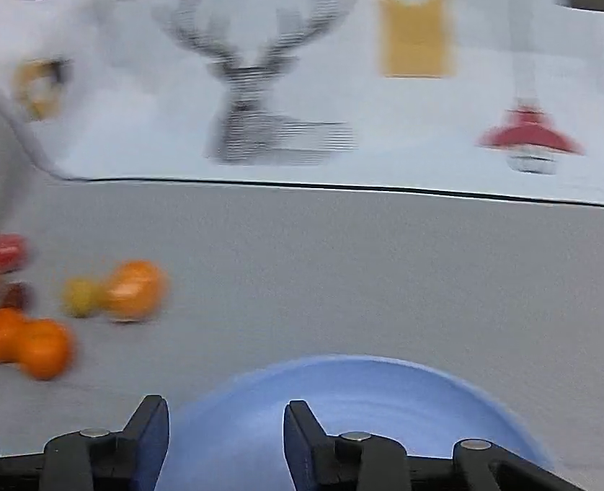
depth gap pixel (x=276, y=117) vs pixel (x=88, y=368) = 17.7 cm
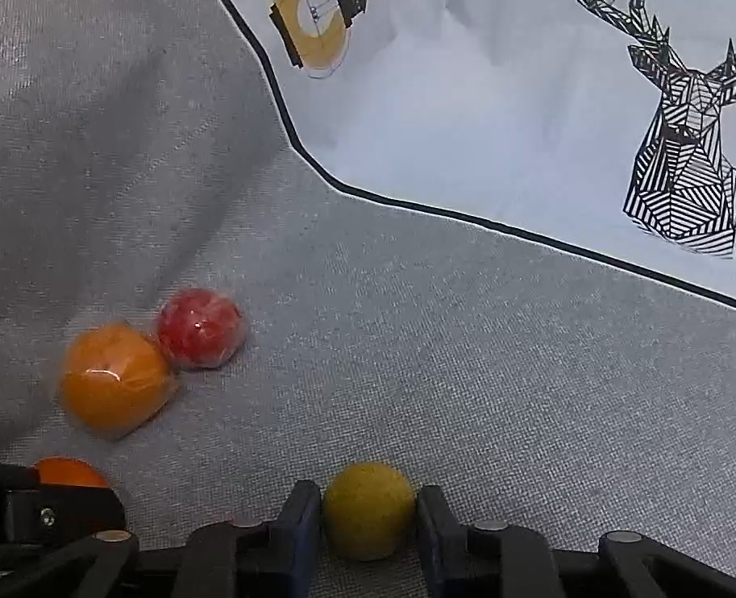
depth gap pixel (x=554, y=88) vs pixel (x=725, y=271) = 8.8 cm
